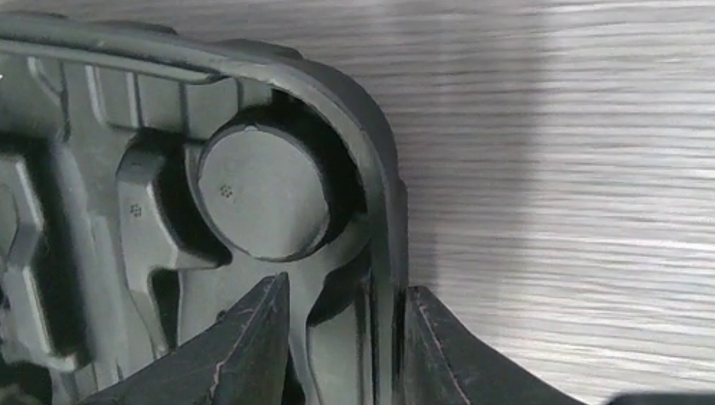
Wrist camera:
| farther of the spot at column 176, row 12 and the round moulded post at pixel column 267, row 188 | The spot at column 176, row 12. |
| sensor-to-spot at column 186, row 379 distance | 0.085 m. |
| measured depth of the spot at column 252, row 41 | 0.151 m. |
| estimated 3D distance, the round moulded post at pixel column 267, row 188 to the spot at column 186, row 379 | 0.063 m. |
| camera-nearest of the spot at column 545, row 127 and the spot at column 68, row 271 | The spot at column 545, row 127. |
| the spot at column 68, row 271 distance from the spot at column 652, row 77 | 0.173 m. |
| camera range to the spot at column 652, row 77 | 0.133 m. |
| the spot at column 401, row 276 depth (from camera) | 0.149 m. |
